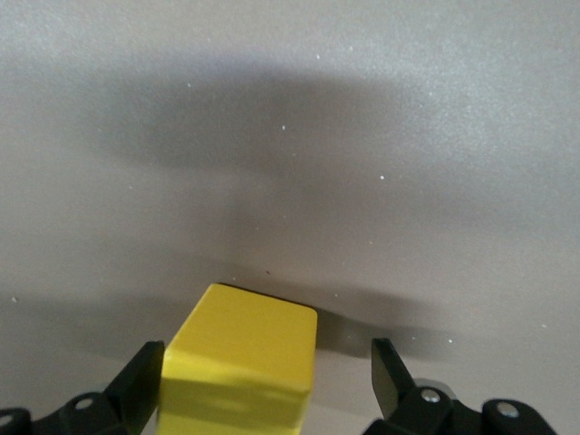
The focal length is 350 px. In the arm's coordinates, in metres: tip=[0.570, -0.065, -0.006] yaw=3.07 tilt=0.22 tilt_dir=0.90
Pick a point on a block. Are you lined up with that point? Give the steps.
Block: pixel (238, 373)
Spot straight below the gripper: (269, 346)
Error right in the image ≈ -0.002 m
Error up in the image ≈ 0.021 m (measured in the arm's xy plane; from this camera angle, the point appears below the landing spot)
Image right, in the arm's axes = (cos(yaw), sin(yaw)) = (cos(3.07), sin(3.07)) = (-0.997, 0.072)
Image up, in the arm's axes = (-sin(yaw), cos(yaw)) = (-0.072, -0.997)
Move = error right · image right + error up · image up = -0.002 · (-0.997, 0.072) + 0.021 · (-0.072, -0.997) = (0.000, -0.021) m
New position = tip + move = (0.570, -0.065) + (0.000, -0.021) = (0.570, -0.086) m
Distance to move = √(0.000² + (-0.021)²) = 0.021 m
Lined up (within 0.02 m)? 0.021 ≥ 0.02, so no
